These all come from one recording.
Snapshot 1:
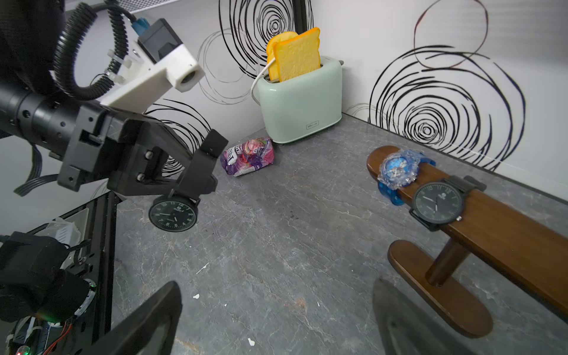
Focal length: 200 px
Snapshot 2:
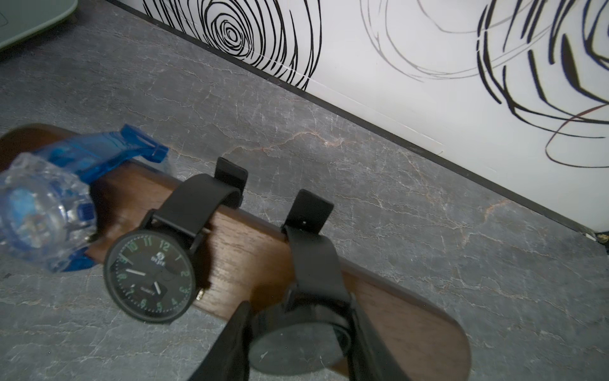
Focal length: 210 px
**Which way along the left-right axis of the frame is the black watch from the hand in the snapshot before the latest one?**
Right.

